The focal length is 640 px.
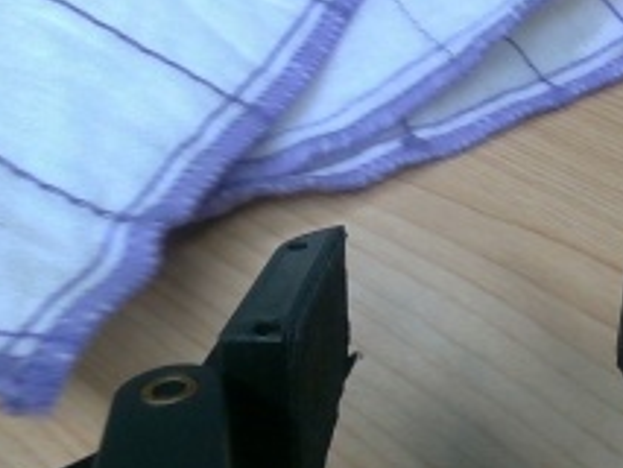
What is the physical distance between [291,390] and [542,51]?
0.153 meters

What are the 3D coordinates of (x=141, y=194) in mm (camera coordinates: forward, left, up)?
(145, 35, 8)

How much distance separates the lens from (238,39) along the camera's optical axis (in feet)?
0.576

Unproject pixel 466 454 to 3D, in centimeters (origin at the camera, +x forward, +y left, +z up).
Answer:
(12.6, -3.2, -4.5)

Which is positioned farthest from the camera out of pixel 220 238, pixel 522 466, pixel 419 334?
pixel 220 238

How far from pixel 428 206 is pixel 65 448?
0.321 feet

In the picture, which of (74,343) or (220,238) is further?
(220,238)

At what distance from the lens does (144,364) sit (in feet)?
0.480

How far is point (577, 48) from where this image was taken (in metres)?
0.185

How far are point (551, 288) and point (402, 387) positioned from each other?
44 mm

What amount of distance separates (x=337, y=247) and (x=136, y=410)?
41 millimetres

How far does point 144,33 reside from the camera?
0.171 meters

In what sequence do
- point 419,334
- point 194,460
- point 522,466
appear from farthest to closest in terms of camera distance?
point 419,334, point 522,466, point 194,460

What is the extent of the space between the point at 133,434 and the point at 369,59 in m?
0.138

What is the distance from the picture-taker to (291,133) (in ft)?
0.563

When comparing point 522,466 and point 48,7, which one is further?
point 48,7

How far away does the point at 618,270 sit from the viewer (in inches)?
5.75

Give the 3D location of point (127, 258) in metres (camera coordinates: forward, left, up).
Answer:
(0.137, 0.036, -0.005)

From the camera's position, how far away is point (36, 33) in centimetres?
16.8

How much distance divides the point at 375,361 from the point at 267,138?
66 mm

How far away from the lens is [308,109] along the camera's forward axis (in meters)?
0.176

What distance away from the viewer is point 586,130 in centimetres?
17.4

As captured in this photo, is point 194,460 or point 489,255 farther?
point 489,255
